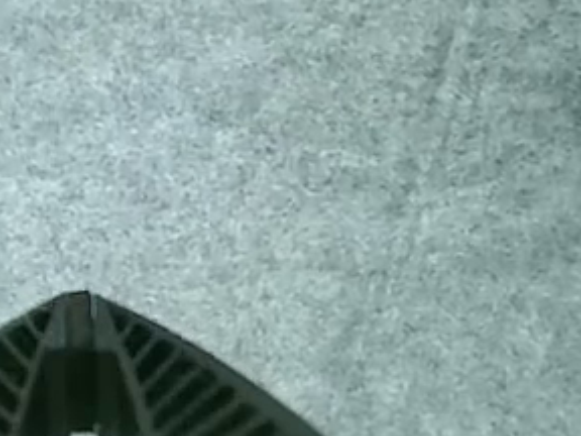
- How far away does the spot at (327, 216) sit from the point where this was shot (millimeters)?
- 302 mm
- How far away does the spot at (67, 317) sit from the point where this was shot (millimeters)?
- 128 mm
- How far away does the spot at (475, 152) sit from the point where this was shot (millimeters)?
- 293 mm
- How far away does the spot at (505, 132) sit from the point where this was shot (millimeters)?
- 291 mm
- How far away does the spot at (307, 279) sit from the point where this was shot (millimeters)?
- 303 mm
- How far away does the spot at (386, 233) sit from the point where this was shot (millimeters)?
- 298 mm
